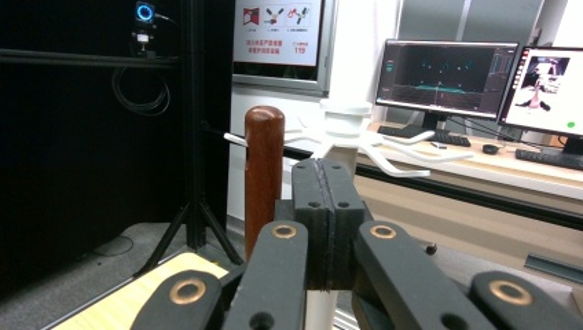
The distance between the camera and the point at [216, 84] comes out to 1.5 m.
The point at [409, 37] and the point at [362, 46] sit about 0.5 m from each other.
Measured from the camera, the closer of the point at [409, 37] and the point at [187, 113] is the point at [187, 113].
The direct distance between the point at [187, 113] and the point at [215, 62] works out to 0.3 m.
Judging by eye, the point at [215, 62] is 1.5 m from the camera.
